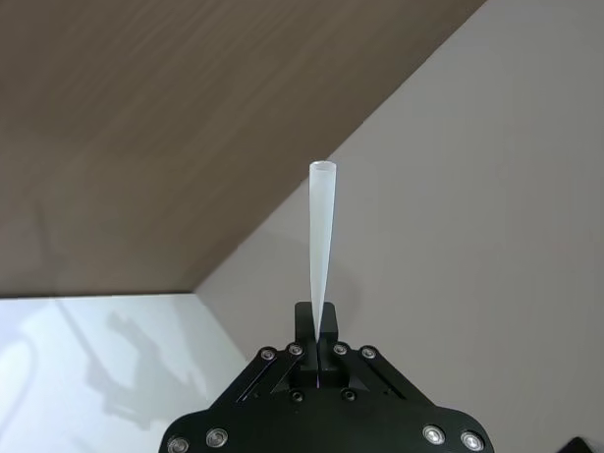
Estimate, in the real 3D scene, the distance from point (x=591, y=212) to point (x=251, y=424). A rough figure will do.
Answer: 572 mm
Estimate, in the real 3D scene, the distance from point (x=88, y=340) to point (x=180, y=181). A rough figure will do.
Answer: 236 mm
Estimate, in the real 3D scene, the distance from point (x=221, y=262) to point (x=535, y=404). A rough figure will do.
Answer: 559 mm
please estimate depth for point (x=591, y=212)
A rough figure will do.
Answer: 517 mm
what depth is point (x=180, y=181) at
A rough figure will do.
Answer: 503 mm
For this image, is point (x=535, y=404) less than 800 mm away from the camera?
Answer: Yes
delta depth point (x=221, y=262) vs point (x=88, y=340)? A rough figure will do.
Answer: 270 mm
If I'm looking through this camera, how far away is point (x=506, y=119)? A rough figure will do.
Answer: 578 mm
